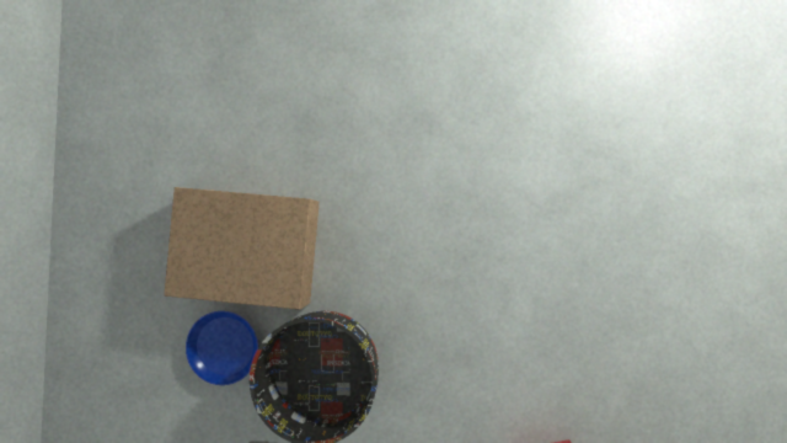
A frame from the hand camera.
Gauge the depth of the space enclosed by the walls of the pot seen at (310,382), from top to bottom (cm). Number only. 5.4
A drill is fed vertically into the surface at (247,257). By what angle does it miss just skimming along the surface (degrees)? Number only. 90
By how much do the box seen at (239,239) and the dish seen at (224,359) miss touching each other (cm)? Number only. 1.4
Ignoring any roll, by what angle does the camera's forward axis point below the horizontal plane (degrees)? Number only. 87
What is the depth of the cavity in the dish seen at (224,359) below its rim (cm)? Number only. 0.8
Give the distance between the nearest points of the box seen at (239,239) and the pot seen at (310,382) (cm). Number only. 0.6
